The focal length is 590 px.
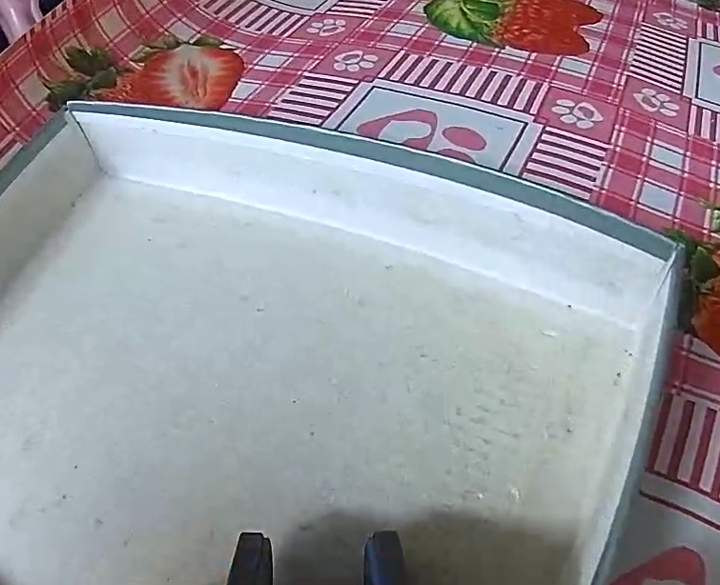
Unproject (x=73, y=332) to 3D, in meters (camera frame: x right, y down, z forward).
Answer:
(-0.090, 0.010, 0.169)

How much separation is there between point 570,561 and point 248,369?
95mm

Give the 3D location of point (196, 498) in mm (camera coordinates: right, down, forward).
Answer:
(-40, 50, 133)

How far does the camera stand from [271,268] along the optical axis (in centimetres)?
17.4

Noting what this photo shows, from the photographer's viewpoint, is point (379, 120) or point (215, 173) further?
point (379, 120)

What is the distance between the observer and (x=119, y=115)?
187mm

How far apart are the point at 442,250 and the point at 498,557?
0.278 feet

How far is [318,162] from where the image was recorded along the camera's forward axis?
16.5 cm

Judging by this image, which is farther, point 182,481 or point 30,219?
point 30,219

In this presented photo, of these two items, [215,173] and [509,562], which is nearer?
[509,562]

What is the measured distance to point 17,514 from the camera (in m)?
0.133

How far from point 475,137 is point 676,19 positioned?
171mm

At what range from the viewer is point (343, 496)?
0.130 m

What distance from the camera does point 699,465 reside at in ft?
0.414

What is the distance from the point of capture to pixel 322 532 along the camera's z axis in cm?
12.6

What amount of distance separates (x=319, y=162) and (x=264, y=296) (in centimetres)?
4.2

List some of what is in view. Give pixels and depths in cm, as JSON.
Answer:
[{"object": "tray", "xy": [329, 365], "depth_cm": 15.2}]

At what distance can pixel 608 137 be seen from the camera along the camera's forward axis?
0.662 feet
